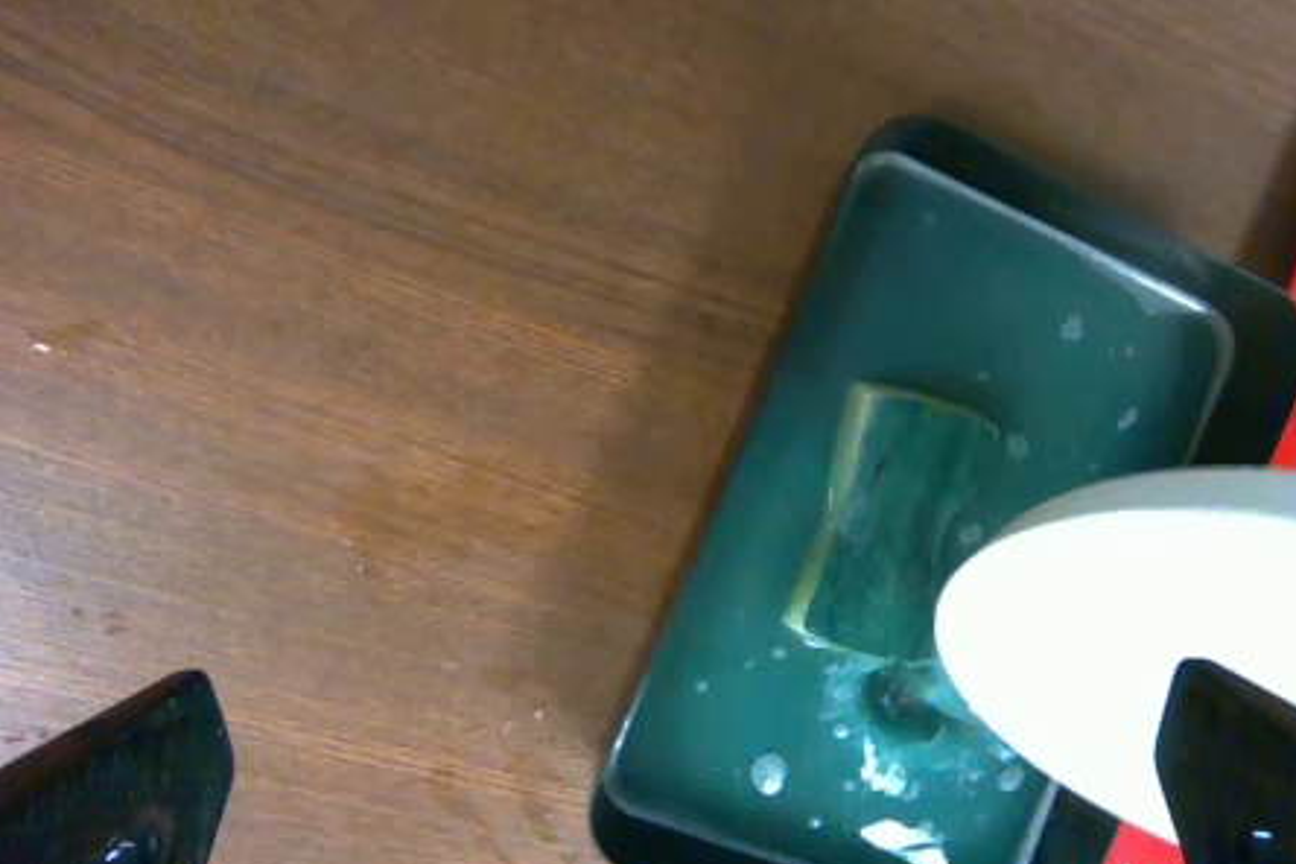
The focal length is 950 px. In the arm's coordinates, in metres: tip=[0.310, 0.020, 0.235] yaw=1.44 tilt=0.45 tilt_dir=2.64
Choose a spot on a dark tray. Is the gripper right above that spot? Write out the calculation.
Dark tray: at (935, 383)
Spot straight below the gripper: (578, 452)
Gap right in the image ≈ 0.133 m
Gap up in the image ≈ 0.026 m
Image right, in the arm's axes = (cos(yaw), sin(yaw)) = (cos(1.44), sin(1.44)) = (0.130, 0.991)
Image up, in the arm's axes = (-sin(yaw), cos(yaw)) = (-0.991, 0.130)
Move = gap right × image right + gap up × image up = 0.133 × (0.130, 0.991) + 0.026 × (-0.991, 0.130) = (-0.008, 0.135) m
Goal = tip + move = (0.310, 0.020) + (-0.008, 0.135) = (0.302, 0.155) m
Distance to move = √((-0.008)² + 0.135²) = 0.135 m
Lined up (within 0.02 m)? 0.135 ≥ 0.02, so no
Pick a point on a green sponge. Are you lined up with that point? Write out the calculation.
Green sponge: at (888, 515)
Spot straight below the gripper: (578, 452)
Gap right in the image ≈ 0.112 m
Gap up in the image ≈ -0.023 m
Image right, in the arm's axes = (cos(yaw), sin(yaw)) = (cos(1.44), sin(1.44)) = (0.130, 0.991)
Image up, in the arm's axes = (-sin(yaw), cos(yaw)) = (-0.991, 0.130)
Move = gap right × image right + gap up × image up = 0.112 × (0.130, 0.991) + (-0.023) × (-0.991, 0.130) = (0.037, 0.108) m
Goal = tip + move = (0.310, 0.020) + (0.037, 0.108) = (0.347, 0.128) m
Distance to move = √(0.037² + 0.108²) = 0.114 m
Lined up (within 0.02 m)? 0.114 ≥ 0.02, so no
